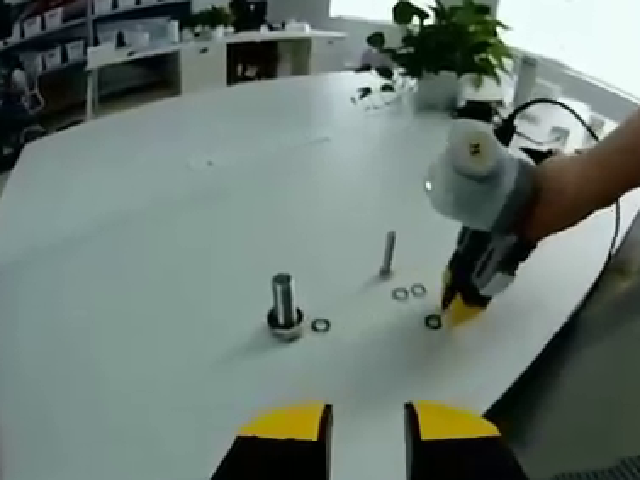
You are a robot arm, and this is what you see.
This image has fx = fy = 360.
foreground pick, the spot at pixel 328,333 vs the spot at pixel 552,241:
The spot at pixel 328,333.
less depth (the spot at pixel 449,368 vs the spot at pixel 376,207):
The spot at pixel 449,368.
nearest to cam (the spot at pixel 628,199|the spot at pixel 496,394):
The spot at pixel 496,394.
